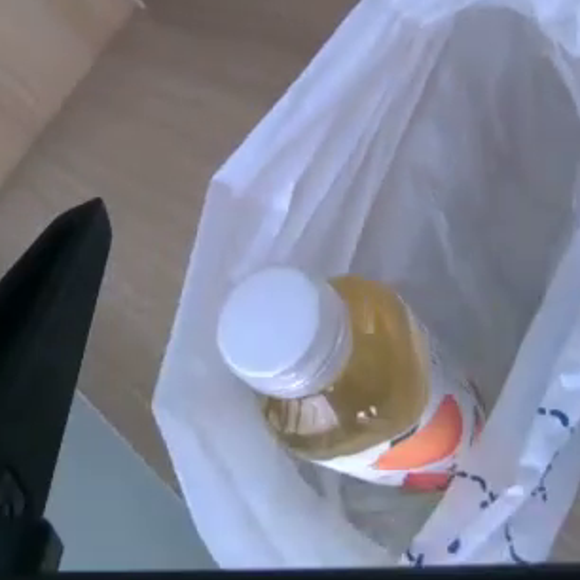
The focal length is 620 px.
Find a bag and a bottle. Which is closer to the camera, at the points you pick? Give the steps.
Bag: pixel (493, 137), depth ~ 35.6 cm
Bottle: pixel (332, 374), depth ~ 19.2 cm
Depths: 19.2 < 35.6
Answer: bottle
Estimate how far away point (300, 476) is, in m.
0.315
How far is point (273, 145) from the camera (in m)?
0.330
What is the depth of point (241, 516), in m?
0.276
